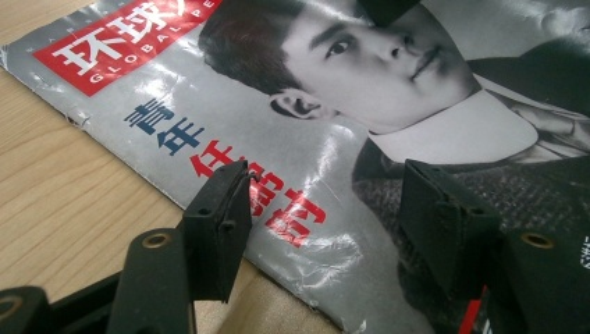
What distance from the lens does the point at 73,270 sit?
10.3 cm

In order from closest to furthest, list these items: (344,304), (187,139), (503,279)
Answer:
(503,279)
(344,304)
(187,139)

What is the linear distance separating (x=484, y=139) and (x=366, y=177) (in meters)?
0.047

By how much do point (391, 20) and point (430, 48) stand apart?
0.026 metres

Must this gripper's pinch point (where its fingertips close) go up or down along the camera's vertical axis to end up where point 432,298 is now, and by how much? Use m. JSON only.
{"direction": "down", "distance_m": 0.034}

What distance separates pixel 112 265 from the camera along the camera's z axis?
10.4 cm

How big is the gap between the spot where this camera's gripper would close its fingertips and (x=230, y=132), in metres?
0.046

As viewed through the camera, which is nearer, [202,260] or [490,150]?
[202,260]

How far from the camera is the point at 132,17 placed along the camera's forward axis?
0.560 feet

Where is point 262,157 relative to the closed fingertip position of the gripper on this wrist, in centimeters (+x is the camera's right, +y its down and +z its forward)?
(-2.3, -1.1, 0.8)

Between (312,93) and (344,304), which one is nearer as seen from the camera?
(344,304)

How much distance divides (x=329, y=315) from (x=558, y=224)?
0.077m

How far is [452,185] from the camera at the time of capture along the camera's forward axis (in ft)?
0.259

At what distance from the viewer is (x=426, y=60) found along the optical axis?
15.2cm

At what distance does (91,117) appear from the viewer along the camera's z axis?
13.3cm

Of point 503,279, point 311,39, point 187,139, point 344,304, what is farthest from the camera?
point 311,39

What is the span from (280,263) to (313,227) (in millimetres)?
17

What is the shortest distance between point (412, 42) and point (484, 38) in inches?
1.61

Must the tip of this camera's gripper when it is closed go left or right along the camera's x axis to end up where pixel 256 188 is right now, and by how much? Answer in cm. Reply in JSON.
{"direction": "left", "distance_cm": 2.4}

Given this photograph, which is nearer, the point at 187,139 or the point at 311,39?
the point at 187,139

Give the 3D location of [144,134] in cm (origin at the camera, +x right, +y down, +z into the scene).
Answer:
(-6.4, -1.4, 12.8)

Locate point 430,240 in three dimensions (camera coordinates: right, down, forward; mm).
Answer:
(35, 19, 79)

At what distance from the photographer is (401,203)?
103mm

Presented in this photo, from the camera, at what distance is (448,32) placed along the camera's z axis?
16.1cm

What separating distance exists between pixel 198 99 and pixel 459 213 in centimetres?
11.6

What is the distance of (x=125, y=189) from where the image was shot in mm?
119

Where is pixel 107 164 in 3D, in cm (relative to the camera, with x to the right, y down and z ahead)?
(-7.9, -0.1, 12.6)
